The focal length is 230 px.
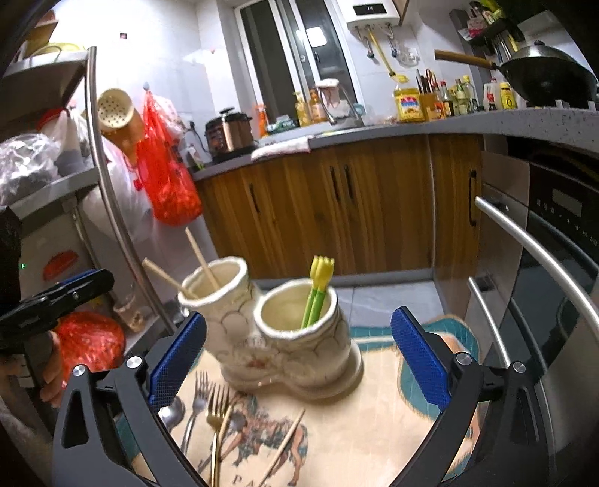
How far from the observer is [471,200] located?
469 mm

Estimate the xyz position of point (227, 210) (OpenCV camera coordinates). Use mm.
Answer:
(-388, -200, 1183)

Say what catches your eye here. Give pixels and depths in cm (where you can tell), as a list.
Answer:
- single chopstick (277,455)
- printed cloth (374,412): 18.9 cm
- red bag (169,183): 86.8 cm
- holder (285,337): 18.1 cm

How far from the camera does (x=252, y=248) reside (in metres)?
1.258

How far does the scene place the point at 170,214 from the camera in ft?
2.945

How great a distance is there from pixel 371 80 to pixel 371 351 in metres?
1.522

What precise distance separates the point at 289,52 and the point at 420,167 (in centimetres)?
133.0

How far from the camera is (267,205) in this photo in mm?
1110

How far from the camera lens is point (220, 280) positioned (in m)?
0.260

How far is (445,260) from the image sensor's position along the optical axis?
0.808m

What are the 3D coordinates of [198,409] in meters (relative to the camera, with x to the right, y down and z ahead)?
(-0.133, 0.213, 0.228)

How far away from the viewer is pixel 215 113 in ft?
4.421

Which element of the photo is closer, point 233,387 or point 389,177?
point 233,387

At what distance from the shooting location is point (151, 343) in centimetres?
49.1

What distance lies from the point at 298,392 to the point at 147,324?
50.2 centimetres

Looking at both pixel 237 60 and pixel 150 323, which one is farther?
pixel 237 60

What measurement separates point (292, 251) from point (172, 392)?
1.132m

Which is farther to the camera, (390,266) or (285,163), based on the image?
(390,266)
